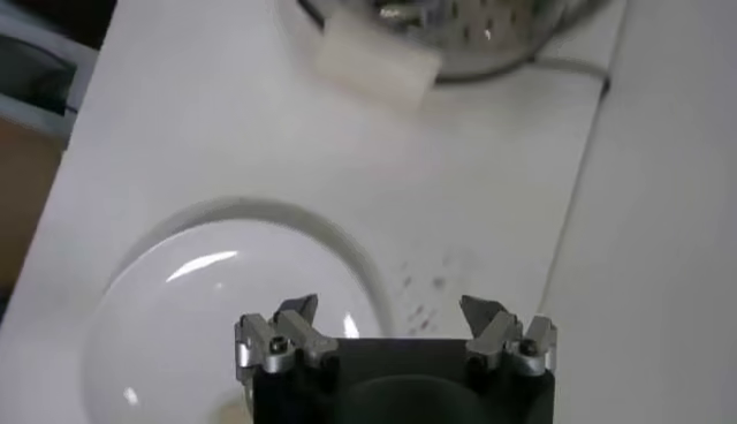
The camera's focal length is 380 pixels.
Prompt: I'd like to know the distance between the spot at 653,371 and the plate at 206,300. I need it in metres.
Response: 0.626

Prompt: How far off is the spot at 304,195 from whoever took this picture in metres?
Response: 0.452

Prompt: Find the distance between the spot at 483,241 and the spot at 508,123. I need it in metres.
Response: 0.159

